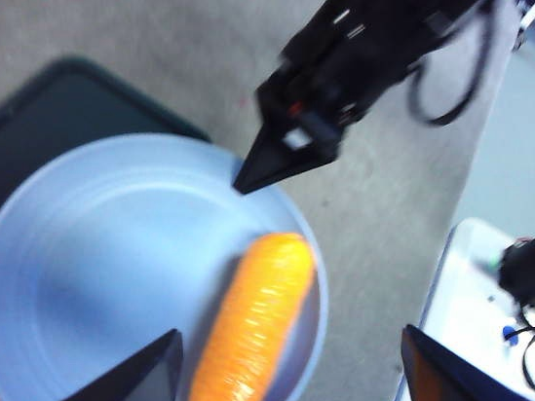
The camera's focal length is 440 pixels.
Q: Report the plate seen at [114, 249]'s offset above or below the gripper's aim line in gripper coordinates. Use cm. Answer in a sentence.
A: The gripper's vertical error to the plate seen at [114, 249], expressed in its own frame, is 4.3 cm down.
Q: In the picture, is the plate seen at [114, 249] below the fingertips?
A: No.
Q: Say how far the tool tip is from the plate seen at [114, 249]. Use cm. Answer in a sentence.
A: The straight-line distance between the gripper tips and the plate is 21.1 cm.
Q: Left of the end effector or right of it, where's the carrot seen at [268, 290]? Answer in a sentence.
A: In this image, the carrot sits on the gripper's left.
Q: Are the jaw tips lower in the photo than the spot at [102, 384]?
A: No.
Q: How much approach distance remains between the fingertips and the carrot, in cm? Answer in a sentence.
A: For the fingertips to be even with the carrot, the arm must advance 14.8 cm.
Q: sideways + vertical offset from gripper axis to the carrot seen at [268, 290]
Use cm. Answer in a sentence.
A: Aligning the claw with the carrot seen at [268, 290] in the gripper frame takes 1.7 cm to the left and 6.3 cm down.
